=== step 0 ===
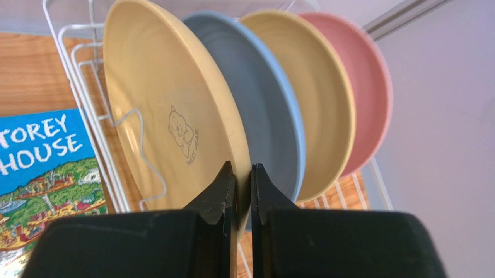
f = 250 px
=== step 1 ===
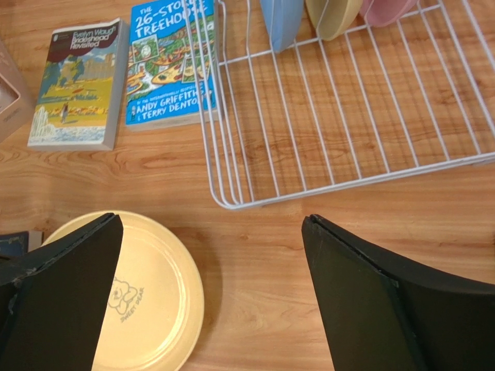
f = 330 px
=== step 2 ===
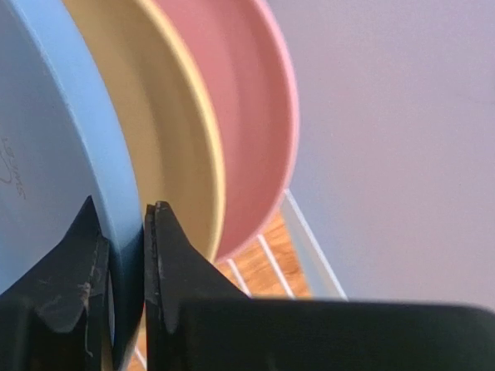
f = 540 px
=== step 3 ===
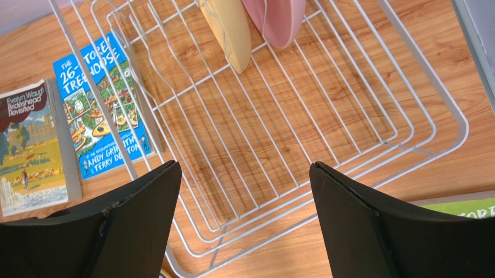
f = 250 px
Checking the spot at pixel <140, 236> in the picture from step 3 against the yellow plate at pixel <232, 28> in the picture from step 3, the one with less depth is the spot at pixel <140, 236> in the picture from step 3.
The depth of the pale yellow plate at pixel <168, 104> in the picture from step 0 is 17.9cm.
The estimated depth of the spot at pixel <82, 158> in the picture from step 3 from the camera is 37.7cm.
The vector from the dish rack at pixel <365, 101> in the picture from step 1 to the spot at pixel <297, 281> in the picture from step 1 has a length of 23.2cm.
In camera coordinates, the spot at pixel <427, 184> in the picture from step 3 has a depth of 31.9cm.
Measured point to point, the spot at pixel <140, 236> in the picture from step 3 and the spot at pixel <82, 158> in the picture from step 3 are 34.9cm apart.
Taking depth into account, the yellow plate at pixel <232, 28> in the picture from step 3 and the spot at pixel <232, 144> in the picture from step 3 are 17.9cm apart.
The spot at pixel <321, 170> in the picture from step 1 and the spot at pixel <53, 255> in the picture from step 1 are 34.7cm apart.
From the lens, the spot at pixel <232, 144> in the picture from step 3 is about 36.4cm away.
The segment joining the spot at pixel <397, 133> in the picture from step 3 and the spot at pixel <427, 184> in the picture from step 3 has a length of 7.5cm.
